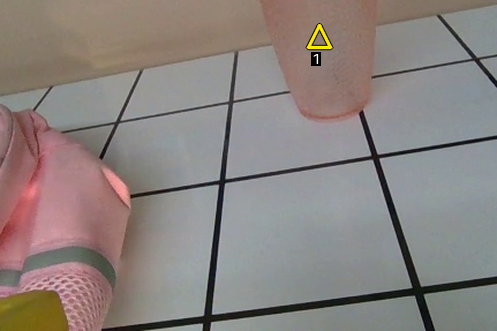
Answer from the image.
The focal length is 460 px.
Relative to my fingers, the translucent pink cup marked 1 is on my right.
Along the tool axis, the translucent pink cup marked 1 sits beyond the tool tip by 21.5 cm.
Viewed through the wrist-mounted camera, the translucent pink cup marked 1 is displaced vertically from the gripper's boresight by 0.6 cm up.
